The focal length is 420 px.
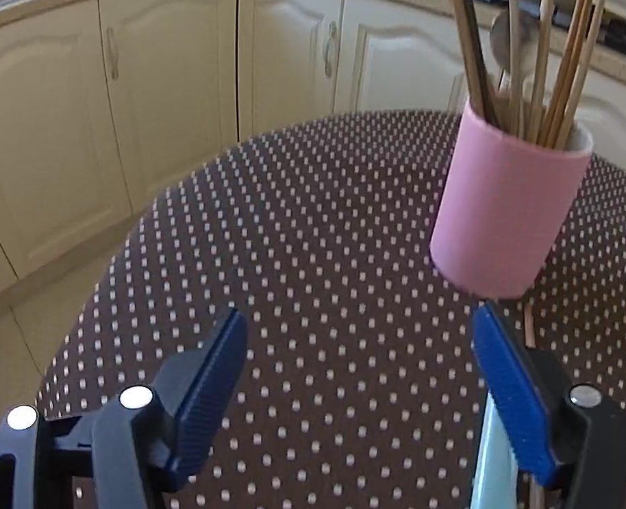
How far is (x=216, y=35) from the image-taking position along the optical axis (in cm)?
112.4

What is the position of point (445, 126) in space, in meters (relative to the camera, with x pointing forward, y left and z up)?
(0.443, -0.149, 0.144)

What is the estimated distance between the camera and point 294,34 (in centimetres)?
102.8

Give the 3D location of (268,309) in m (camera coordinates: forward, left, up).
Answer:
(0.257, 0.028, -0.034)

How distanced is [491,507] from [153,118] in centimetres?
123.6

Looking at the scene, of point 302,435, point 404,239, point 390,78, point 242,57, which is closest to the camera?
point 302,435

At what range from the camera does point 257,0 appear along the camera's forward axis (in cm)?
104.8

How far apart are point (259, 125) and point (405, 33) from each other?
0.645 meters

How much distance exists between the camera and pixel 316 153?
1.254ft

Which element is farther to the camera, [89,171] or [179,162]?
[179,162]

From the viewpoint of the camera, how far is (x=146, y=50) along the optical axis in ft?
3.247

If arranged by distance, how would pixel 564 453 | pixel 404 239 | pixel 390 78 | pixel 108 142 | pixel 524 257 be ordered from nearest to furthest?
pixel 564 453 → pixel 524 257 → pixel 404 239 → pixel 390 78 → pixel 108 142

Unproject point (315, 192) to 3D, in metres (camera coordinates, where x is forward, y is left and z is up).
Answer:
(0.343, -0.002, 0.050)

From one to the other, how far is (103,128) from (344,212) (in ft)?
3.198

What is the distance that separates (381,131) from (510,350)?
370 millimetres

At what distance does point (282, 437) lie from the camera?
0.198 m

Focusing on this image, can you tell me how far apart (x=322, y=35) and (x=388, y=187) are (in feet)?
2.588

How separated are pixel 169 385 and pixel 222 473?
12.5cm

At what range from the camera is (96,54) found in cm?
88.4

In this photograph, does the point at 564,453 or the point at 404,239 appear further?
the point at 404,239

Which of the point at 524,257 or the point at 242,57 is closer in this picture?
the point at 524,257

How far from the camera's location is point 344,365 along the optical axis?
231 millimetres

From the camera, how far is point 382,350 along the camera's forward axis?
0.784 ft
